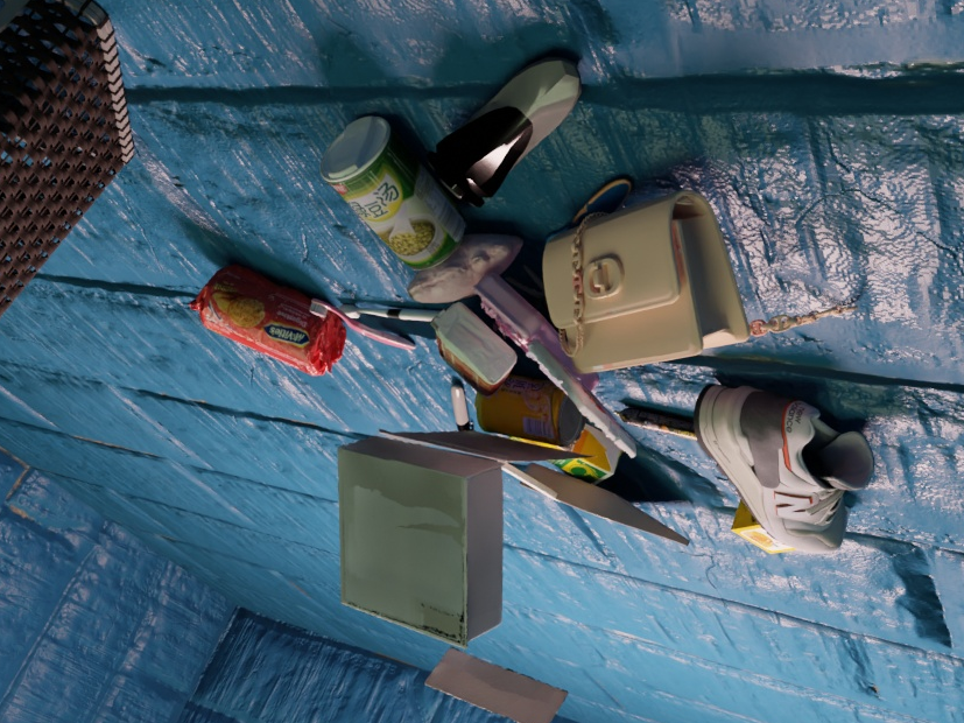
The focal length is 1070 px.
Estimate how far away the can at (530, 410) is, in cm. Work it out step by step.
Edges: (474, 399), (584, 421)
True size across the view ≈ 12.0 cm
Size in pixels = √((584 − 474)² + (421 − 399)²) = 112 px
Distance from the camera = focal length × true size / size in pixels = 1070 × 12.0 / 112 = 114.6 cm
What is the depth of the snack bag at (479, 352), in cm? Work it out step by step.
Edges: (436, 315), (506, 379)
True size across the view ≈ 9.0 cm
Size in pixels = √((506 − 436)² + (379 − 315)²) = 95 px
Distance from the camera = focal length × true size / size in pixels = 1070 × 9.0 / 95 = 101.4 cm
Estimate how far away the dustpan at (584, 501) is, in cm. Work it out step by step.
Edges: (502, 467), (686, 538)
True size across the view ≈ 23.2 cm
Size in pixels = √((686 − 502)² + (538 − 467)²) = 197 px
Distance from the camera = focal length × true size / size in pixels = 1070 × 23.2 / 197 = 126.0 cm
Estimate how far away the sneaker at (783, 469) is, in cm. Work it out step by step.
Edges: (694, 411), (865, 486)
True size across the view ≈ 17.3 cm
Size in pixels = √((865 − 694)² + (486 − 411)²) = 187 px
Distance from the camera = focal length × true size / size in pixels = 1070 × 17.3 / 187 = 99.0 cm
